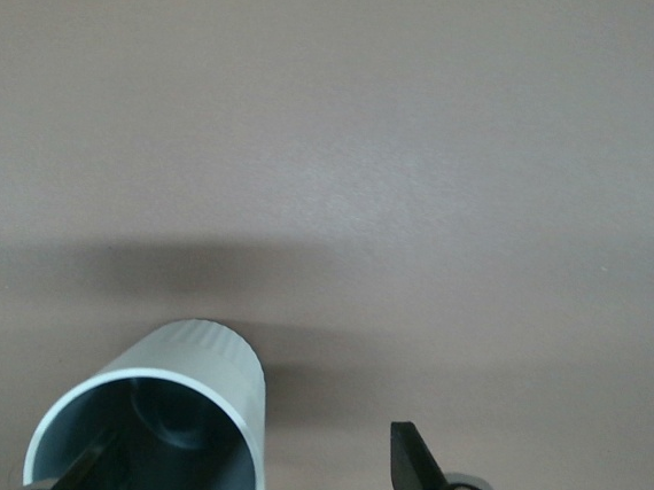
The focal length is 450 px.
To line the hand up with the cup seen at <166, 441>, how far left or right, and how far up or down?
Answer:
For a straight-on approach to the cup seen at <166, 441>, shift the end effector 51 millimetres to the left and 35 millimetres down.
How far should I advance the hand so its fingertips are level with the cup seen at <166, 441>?
Answer:
The remaining forward travel before the fingers are even with the cup seen at <166, 441> is 59 millimetres.
